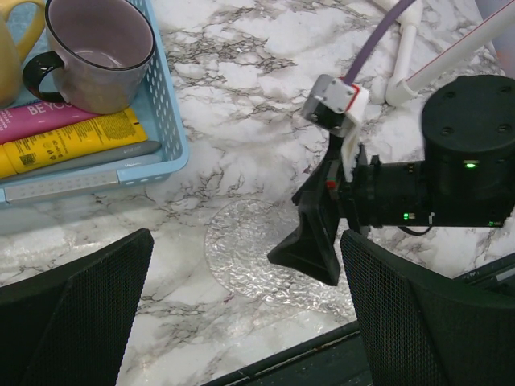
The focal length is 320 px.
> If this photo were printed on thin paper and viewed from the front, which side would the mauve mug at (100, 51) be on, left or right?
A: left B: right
A
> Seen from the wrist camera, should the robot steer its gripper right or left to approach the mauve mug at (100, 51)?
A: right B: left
B
